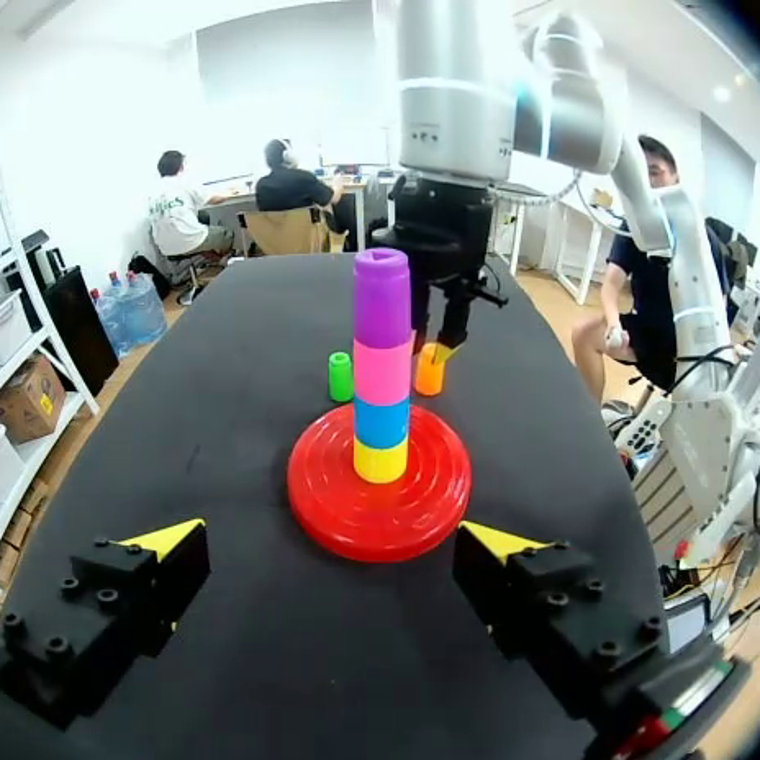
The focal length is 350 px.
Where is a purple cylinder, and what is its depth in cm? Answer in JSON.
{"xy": [382, 269], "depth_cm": 17.8}
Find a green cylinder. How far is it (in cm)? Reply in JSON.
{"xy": [341, 375], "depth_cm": 38.2}
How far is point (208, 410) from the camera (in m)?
0.41
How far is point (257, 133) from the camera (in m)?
2.20
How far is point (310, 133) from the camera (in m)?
2.23
